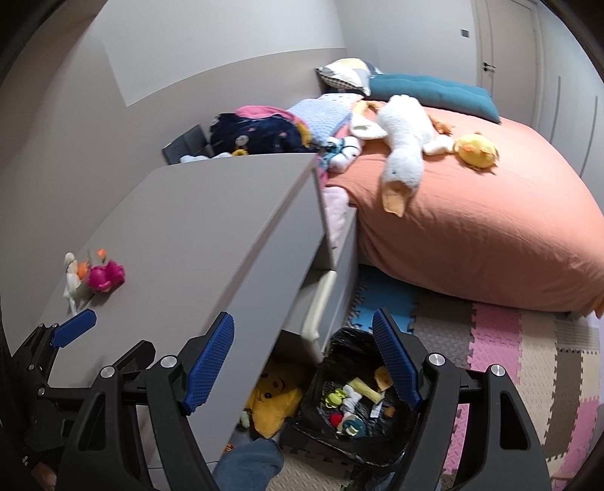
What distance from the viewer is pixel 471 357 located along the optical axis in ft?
2.23

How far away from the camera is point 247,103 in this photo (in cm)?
81.6

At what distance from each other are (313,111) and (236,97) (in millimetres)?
334

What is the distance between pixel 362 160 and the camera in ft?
2.72

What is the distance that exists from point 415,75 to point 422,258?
1660mm

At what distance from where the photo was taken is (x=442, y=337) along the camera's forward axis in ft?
2.55

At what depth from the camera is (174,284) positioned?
0.23 metres

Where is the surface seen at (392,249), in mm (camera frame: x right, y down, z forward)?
(318, -18, 794)

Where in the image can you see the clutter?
[96, 275]

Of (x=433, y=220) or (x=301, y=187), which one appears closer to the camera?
(x=301, y=187)

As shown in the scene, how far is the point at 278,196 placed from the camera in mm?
297

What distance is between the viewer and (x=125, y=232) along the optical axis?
343mm

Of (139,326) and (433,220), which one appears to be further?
(433,220)

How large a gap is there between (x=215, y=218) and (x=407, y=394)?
295 mm

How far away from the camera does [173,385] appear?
6.5cm

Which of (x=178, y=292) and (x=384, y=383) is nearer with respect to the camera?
(x=178, y=292)

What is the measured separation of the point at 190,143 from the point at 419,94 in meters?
1.59

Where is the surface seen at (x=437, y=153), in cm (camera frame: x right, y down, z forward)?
(56.4, -42.7, 79.3)

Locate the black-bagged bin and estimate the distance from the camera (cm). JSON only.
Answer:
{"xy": [350, 400], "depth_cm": 68.3}
